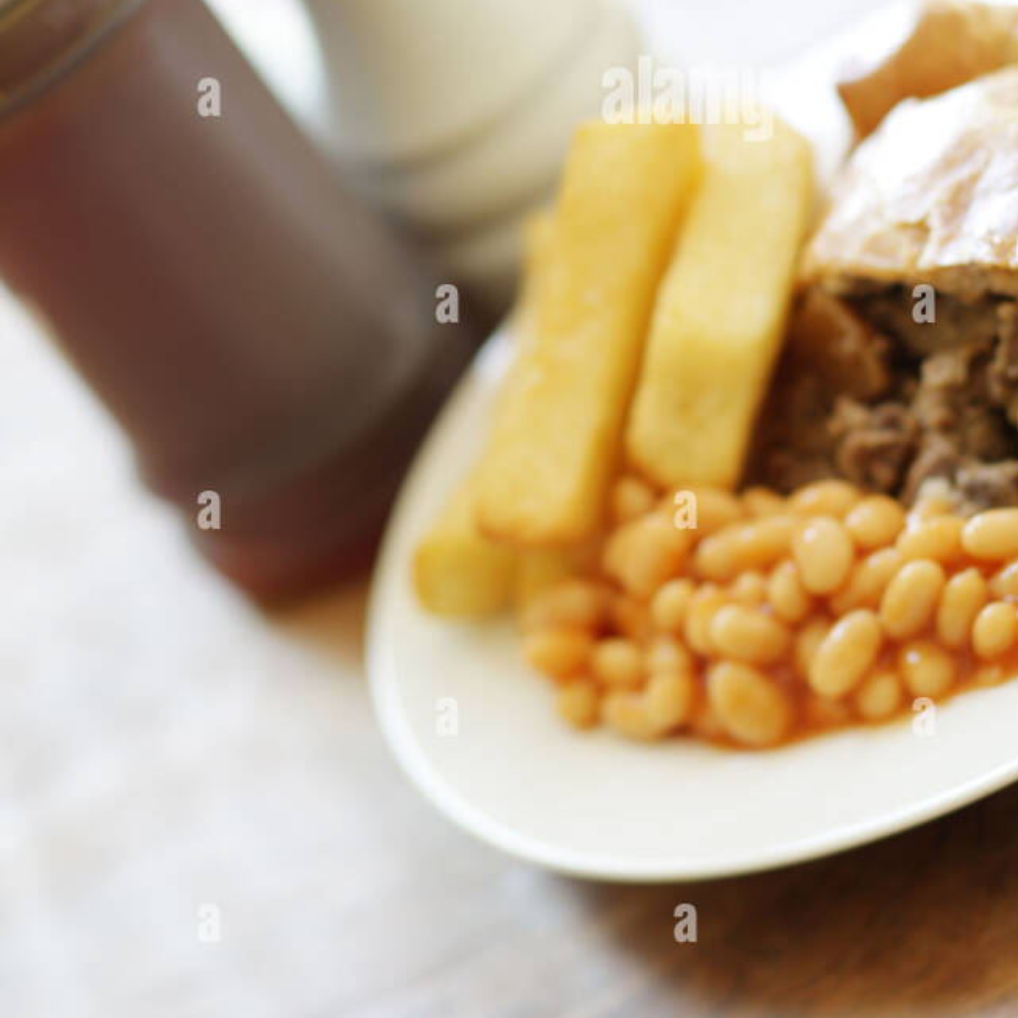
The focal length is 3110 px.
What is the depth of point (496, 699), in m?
0.592
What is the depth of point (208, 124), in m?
0.607
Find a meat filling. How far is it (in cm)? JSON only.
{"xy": [944, 394], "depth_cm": 55.3}
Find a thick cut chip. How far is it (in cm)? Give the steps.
Pixel: (586, 332)
Edge pixels: (524, 545), (647, 126)
Size in the image = √((647 - 524)² + (545 - 126)²) = 437 px
Actual size ≈ 8.3 cm
Distance from the camera = focal length × actual size / size in the image = 3110 × 8.3 / 437 = 59.1 cm
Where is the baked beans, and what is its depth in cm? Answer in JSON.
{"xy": [882, 574], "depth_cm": 53.9}
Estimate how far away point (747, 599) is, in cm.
55.4
